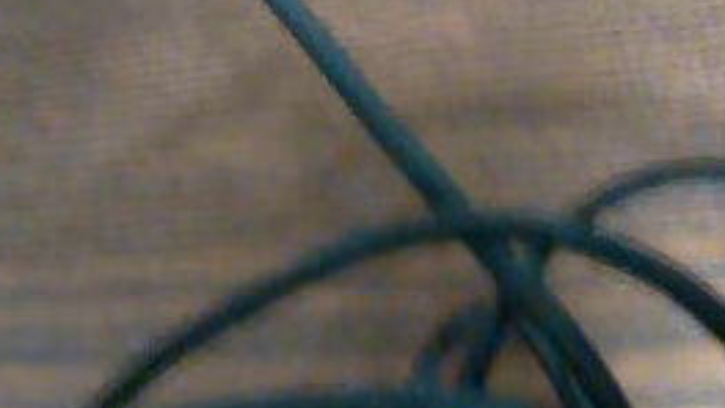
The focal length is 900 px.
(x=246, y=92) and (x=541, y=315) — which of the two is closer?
(x=541, y=315)

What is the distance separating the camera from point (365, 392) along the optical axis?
14.3 cm

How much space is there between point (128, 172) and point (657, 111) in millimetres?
93

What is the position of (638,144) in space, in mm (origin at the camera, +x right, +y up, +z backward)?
(45, 10, -147)

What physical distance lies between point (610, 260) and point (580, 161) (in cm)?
1.8

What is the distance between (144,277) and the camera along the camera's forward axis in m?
0.159

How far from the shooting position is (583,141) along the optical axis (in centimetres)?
14.9

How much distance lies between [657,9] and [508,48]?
0.026 metres

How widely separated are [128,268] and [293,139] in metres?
0.037

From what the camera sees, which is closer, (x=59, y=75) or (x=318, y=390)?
(x=318, y=390)

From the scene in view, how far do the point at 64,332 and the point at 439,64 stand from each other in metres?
0.081

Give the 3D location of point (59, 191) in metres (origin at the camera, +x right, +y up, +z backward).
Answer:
(-0.055, 0.002, -0.165)

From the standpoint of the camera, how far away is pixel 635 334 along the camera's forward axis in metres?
0.141

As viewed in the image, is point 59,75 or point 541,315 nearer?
point 541,315

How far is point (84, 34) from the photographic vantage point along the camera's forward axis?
171mm

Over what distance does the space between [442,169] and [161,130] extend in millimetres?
51

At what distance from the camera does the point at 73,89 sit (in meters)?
0.169

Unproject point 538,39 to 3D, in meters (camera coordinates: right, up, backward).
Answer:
(0.030, 0.028, -0.154)

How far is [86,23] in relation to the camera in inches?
6.74

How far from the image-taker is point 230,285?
155mm

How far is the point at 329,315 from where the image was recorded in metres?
0.151
